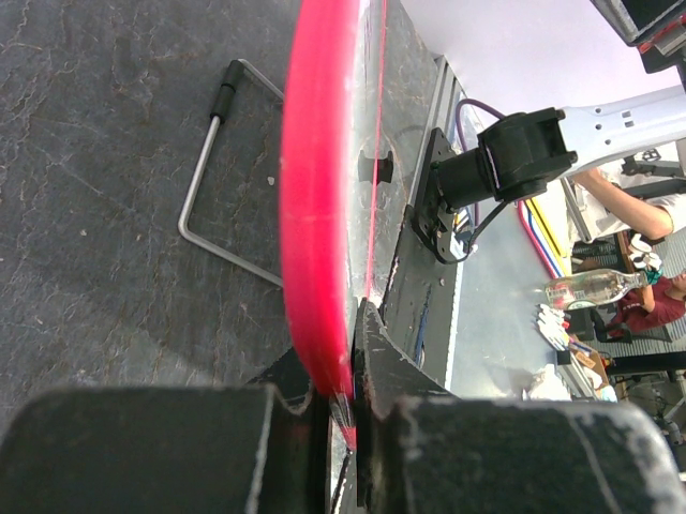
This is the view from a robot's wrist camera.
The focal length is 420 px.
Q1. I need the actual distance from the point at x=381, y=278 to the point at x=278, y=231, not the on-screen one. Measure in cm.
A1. Around 13 centimeters.

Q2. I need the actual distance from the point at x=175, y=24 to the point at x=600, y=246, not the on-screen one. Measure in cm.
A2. Around 370 centimeters.

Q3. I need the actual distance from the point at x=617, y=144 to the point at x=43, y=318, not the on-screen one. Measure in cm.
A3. Around 49 centimeters.

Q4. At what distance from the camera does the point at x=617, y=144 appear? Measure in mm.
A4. Maybe 422 millimeters.

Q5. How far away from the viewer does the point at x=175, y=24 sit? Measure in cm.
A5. 27 centimeters or so.

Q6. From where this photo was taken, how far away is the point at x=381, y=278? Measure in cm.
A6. The depth is 39 centimeters.

